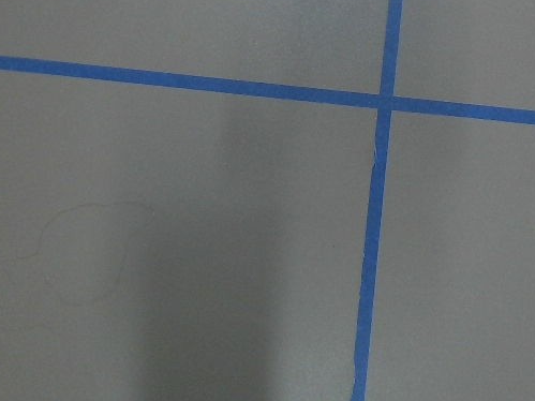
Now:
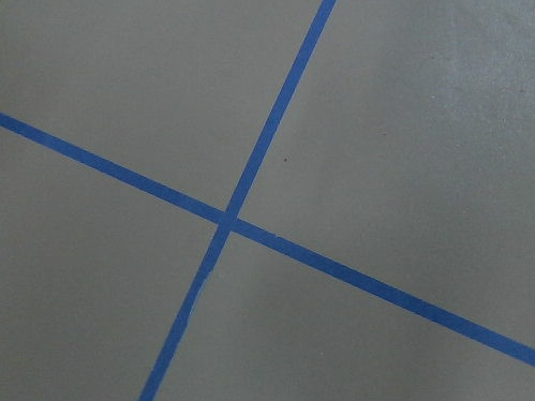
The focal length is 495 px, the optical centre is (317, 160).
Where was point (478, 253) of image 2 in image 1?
[75, 5]
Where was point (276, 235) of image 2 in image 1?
out of view
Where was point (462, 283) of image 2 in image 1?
[66, 35]
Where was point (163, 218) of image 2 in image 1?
out of view
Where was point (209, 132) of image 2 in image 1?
out of view
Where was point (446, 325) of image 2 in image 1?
[60, 74]
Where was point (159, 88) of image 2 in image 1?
out of view
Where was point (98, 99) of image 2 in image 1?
out of view
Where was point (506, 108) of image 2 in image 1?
out of view
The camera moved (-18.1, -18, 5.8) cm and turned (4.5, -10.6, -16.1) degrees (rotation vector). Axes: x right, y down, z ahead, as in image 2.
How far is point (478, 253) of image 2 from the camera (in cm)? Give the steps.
Same point in image 1: (75, 5)
Lens distortion: small
Without the rotation = (75, 5) rotated by (-4.5, 10.6, 16.1) degrees = (225, 11)
Disparity in x = 225 - 478 = -253 px
Pixels from centre = 225 - 317 = -92 px
Depth = (focal length * move right - pixels from centre * move ahead) / disparity = (495 * (-18.1) - (-92) * 5.8) / (-253) = (-8959.5 - (-533.6)) / (-253) = -8425.9 / (-253) = 33.3 cm
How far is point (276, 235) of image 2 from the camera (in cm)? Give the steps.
Same point in image 1: out of view, so can't triangulate
Depth by eye ~ 35.3 cm
